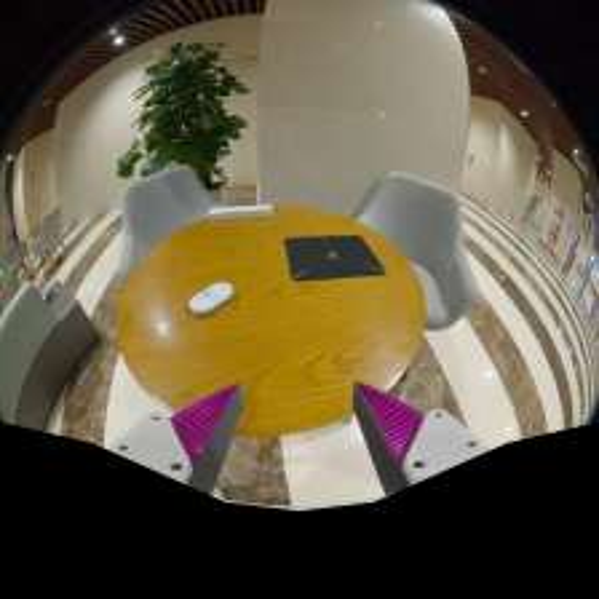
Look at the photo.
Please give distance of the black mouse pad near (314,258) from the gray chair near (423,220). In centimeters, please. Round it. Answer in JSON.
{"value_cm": 88}

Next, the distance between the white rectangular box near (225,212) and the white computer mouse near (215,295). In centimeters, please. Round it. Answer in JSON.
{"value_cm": 44}

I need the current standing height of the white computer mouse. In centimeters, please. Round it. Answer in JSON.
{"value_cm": 2}

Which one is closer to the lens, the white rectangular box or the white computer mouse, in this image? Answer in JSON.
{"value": "white computer mouse"}

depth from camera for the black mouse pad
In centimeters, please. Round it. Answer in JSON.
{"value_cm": 62}

